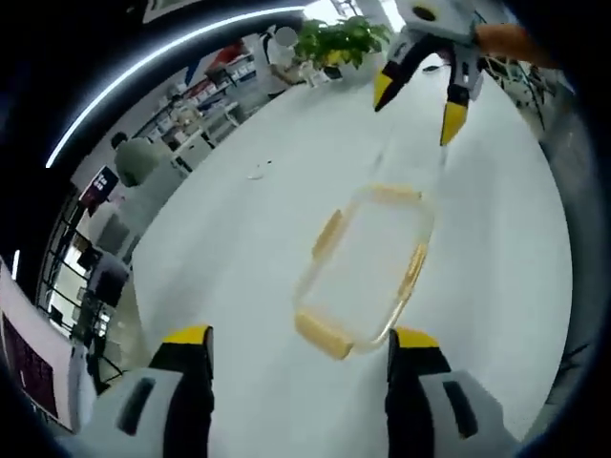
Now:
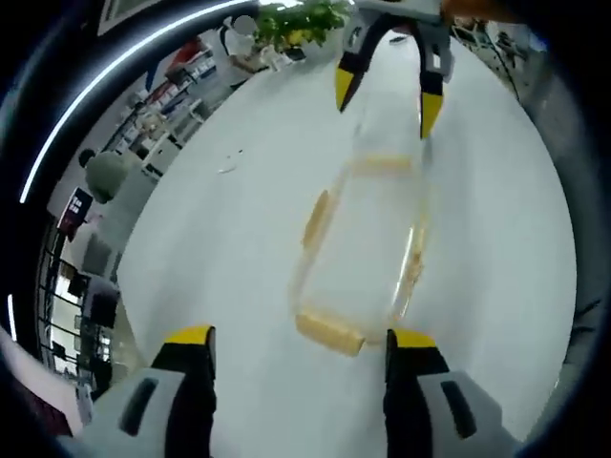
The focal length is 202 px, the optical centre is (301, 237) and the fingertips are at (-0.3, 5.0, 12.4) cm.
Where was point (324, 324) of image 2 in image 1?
[320, 329]
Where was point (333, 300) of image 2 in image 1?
[331, 308]
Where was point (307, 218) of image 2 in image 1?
[321, 230]
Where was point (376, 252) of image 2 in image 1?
[376, 270]
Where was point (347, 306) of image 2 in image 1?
[342, 314]
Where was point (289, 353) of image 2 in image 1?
[288, 353]
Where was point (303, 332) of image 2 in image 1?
[301, 334]
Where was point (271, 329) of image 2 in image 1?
[272, 328]
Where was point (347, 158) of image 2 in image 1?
[363, 185]
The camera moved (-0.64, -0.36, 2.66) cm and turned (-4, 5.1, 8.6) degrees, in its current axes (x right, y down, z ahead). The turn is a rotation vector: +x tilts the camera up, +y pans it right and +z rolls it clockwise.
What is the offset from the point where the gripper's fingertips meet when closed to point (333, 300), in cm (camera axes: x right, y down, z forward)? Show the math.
In image 1: (331, 308)
Lens distortion: too large to triangulate
Depth ≈ 17.6 cm
Right of the camera ≈ 2.9 cm
Down from the camera ≈ 5.8 cm
Offset = (right, down, depth) − fingertips = (2.9, 5.8, 17.6) − (-0.3, 5.0, 12.4) = (3.2, 0.8, 5.2) cm
Between the fingers? no
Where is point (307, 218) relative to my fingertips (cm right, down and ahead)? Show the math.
In image 1: (321, 230)
Lens distortion: small
Without the rotation = (321, 230) rotated by (4, -5.1, -8.6) degrees = (301, 214)
Disparity in x = 301 − 307 = -6 px, too small to triangulate
Depth ≈ 23.1 cm
Right of the camera = (x − centre x) × depth ÷ focal length = (307 − 301) × 23.1 ÷ 202 = 0.7 cm
Down from the camera = (y − centre y) × depth ÷ focal length = (218 − 237) × 23.1 ÷ 202 = -2.2 cm
Offset = (right, down, depth) − fingertips = (0.7, -2.2, 23.1) − (-0.3, 5.0, 12.4) = (1.0, -7.2, 10.7) cm
Between the fingers? no
